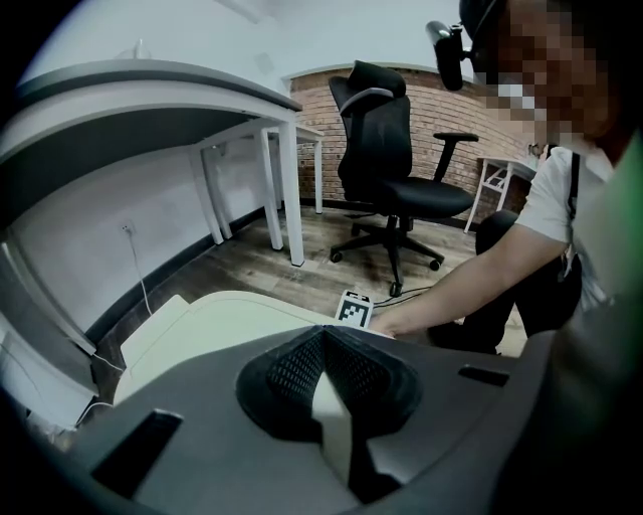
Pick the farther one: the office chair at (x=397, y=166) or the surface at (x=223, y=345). The office chair at (x=397, y=166)
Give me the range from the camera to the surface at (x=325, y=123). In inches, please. 48 in
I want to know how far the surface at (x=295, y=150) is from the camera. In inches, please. 21 in
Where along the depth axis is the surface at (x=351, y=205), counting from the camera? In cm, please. 155 cm
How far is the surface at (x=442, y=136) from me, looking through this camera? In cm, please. 54 cm
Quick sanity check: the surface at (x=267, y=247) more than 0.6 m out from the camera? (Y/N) Y
